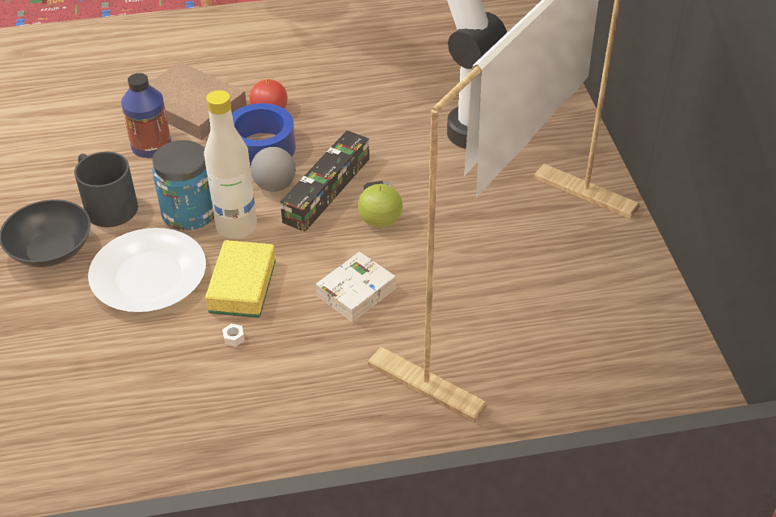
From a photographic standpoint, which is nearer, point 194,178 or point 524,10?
point 194,178

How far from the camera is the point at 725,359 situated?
1.418 meters

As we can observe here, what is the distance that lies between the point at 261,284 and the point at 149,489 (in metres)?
0.318

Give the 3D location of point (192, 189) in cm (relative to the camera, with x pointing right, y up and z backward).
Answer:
(-27.3, 9.7, -153.5)

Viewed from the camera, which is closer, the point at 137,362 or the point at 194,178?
the point at 137,362

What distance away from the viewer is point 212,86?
1786 mm

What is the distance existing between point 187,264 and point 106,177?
8.30 inches

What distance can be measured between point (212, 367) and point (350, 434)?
20.8cm

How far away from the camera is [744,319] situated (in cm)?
134.5

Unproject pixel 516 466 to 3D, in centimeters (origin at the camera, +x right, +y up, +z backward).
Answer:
(14.1, -22.7, -119.8)

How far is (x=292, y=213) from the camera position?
1.576 m

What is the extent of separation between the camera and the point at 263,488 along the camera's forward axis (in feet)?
3.804

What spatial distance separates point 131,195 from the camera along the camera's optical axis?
1.593 meters

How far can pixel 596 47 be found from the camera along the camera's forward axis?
5.739ft

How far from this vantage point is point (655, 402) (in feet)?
4.503

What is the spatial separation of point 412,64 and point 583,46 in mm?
575

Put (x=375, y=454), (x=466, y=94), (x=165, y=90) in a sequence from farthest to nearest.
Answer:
1. (x=165, y=90)
2. (x=466, y=94)
3. (x=375, y=454)
